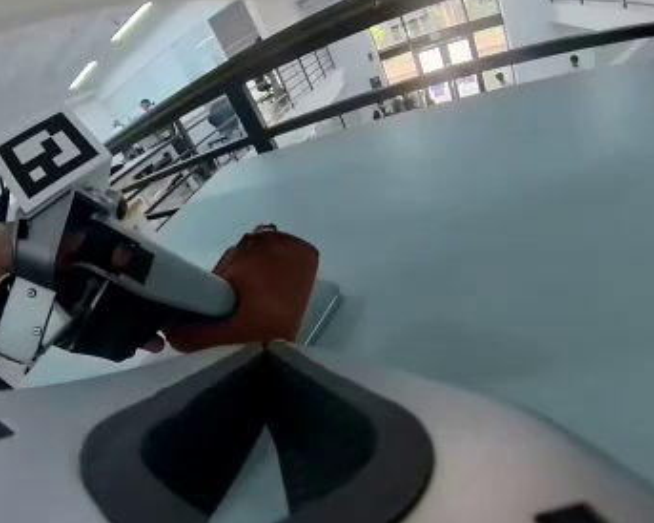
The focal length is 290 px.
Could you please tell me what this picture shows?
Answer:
A gripper's camera looks over a pale blue-grey table where another gripper-like device with a black-and-white marker is at a reddish-brown object, with railings and a bright interior in the background.
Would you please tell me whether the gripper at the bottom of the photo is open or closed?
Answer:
The gripper appears closed, with its fingertips meeting.
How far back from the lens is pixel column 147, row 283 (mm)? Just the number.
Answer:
146
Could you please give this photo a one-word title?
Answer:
Robotics
